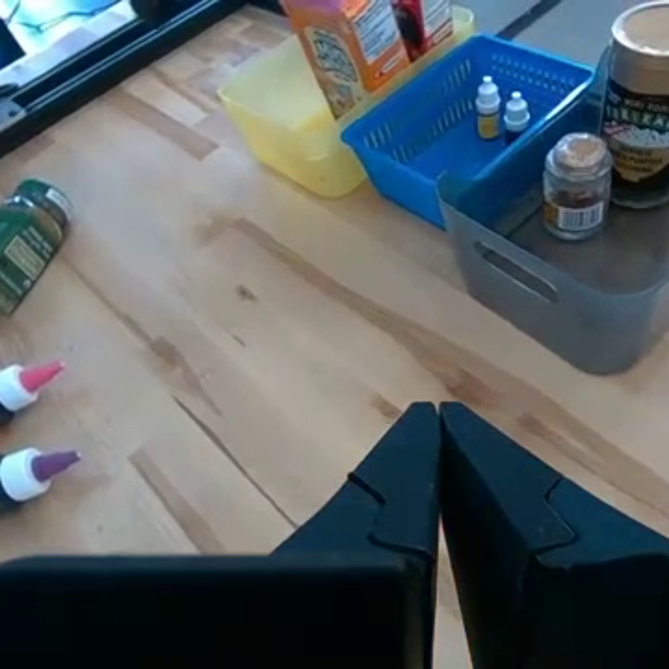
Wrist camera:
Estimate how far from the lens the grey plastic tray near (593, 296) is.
~0.280 meters
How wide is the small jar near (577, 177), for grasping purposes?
~0.037 meters
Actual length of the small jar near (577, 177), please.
~0.066 meters
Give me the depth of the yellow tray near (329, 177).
~0.449 meters
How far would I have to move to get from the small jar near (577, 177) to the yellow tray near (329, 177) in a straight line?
~0.181 meters
